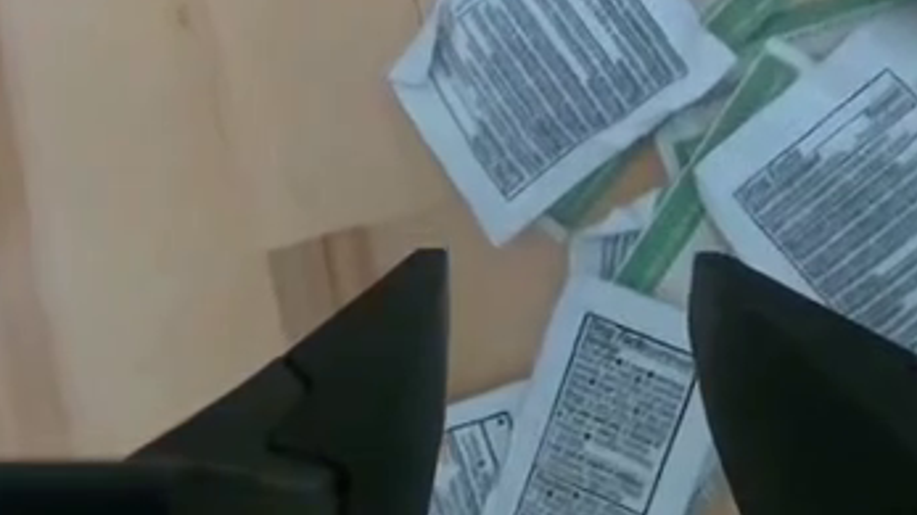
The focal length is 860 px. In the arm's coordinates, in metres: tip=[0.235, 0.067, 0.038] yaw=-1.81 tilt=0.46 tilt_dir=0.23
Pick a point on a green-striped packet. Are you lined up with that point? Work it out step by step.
Green-striped packet: pixel (680, 212)
Going straight down, the gripper lands at: (608, 250)
Error right in the image ≈ 0.013 m
Error up in the image ≈ 0.007 m
Image right, in the arm's axes = (cos(yaw), sin(yaw)) = (cos(-1.81), sin(-1.81)) = (-0.237, -0.972)
Image up, in the arm's axes = (-sin(yaw), cos(yaw)) = (0.972, -0.237)
Move = error right × image right + error up × image up = 0.013 × (-0.237, -0.972) + 0.007 × (0.972, -0.237) = (0.004, -0.014) m
New position = tip + move = (0.235, 0.067) + (0.004, -0.014) = (0.239, 0.053) m
Length of the move = √(0.004² + (-0.014)²) = 0.015 m
Lined up (within 0.02 m)? 0.015 < 0.02, so yes
